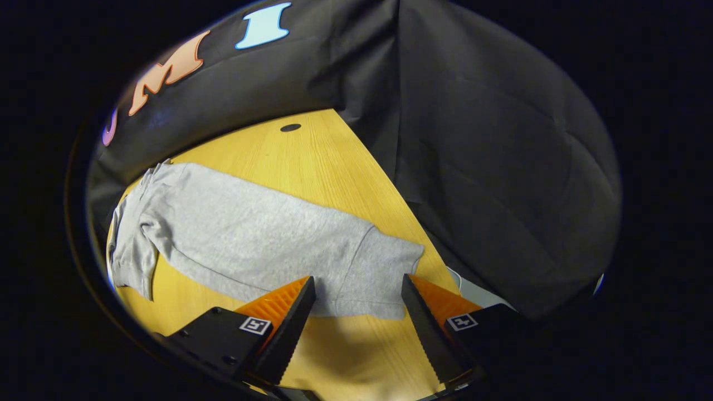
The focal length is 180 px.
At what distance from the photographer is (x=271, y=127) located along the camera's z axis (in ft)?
1.61

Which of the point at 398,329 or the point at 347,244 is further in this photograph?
the point at 347,244

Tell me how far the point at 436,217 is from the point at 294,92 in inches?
32.38

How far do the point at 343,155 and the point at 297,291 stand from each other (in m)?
0.31

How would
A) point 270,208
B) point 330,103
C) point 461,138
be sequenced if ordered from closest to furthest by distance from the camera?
point 270,208 → point 461,138 → point 330,103

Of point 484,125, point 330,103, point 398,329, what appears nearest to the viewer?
point 398,329

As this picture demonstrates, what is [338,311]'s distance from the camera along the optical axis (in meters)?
0.15

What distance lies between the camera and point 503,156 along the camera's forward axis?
1.223 feet

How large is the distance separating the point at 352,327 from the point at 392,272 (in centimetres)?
7.9

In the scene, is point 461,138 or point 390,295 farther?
point 461,138

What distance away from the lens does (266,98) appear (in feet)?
1.52

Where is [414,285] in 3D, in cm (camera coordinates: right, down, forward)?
(4.5, 7.3, 12.3)

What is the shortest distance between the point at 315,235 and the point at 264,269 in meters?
0.08

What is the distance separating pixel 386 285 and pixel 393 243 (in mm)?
57

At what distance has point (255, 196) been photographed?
253 millimetres

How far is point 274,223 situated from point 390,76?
77.7cm

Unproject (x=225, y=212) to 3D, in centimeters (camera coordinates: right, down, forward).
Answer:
(-21.0, 1.3, 22.8)

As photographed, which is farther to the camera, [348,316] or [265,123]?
[265,123]

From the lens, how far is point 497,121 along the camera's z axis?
336 mm

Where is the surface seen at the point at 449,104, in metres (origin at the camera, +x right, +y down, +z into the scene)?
(0.315, -0.389, 0.463)

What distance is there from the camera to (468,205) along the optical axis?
0.57 m

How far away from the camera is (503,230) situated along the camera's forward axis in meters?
0.44

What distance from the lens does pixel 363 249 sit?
7.60 inches
